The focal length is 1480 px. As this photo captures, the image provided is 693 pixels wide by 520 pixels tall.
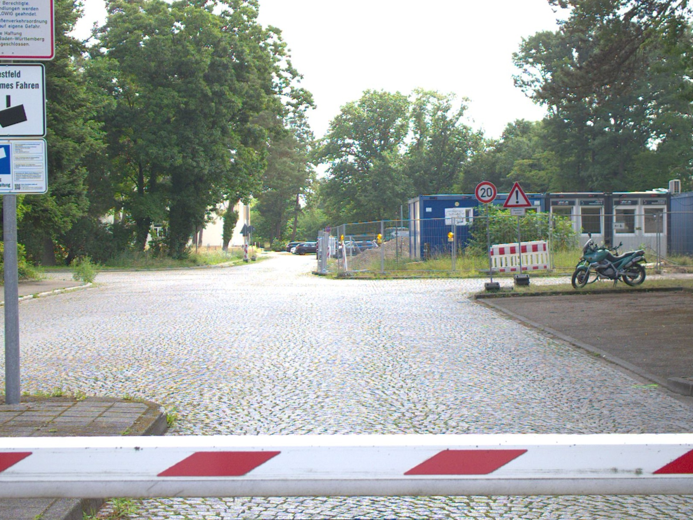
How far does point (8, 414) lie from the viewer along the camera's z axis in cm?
1145

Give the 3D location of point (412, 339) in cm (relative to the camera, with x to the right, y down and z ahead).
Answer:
(100, 121, 2259)

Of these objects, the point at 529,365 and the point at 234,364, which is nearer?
the point at 234,364

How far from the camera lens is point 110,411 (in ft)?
38.4

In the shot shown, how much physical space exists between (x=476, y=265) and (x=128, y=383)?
3846 centimetres

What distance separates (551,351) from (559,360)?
1531mm

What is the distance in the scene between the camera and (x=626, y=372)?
18.6 m

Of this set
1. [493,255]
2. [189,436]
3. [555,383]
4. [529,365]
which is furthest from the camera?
[493,255]

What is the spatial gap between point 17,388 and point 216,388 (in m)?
1.99

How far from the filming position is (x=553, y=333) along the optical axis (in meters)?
25.7

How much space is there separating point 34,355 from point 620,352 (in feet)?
26.9

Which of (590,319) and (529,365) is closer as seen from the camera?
(529,365)

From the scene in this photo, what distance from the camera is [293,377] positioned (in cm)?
1656

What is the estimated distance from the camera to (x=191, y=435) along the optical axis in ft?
37.7

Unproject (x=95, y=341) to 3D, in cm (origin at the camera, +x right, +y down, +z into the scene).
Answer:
(-361, 116, 2131)

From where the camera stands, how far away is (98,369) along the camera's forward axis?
663 inches

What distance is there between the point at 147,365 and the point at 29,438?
7.84m

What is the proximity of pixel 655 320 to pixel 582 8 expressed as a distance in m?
17.7

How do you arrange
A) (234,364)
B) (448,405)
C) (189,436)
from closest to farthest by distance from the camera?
(189,436), (448,405), (234,364)

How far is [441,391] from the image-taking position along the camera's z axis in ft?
51.0

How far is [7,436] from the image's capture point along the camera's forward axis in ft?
33.4

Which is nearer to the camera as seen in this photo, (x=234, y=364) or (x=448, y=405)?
(x=448, y=405)

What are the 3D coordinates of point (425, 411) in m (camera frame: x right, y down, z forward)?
(0.73, 1.39, 13.76)
